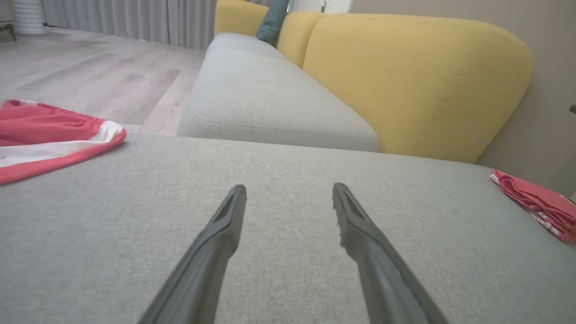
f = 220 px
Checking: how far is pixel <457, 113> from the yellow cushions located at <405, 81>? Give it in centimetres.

16.7 cm

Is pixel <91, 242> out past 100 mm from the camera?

yep

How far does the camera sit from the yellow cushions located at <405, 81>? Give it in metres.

It's roughly 0.634 m from the lens.

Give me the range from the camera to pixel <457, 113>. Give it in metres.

0.562 m or so.

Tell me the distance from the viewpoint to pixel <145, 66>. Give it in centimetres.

Roughly 189.6 cm from the viewpoint.

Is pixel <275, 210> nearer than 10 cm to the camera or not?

nope

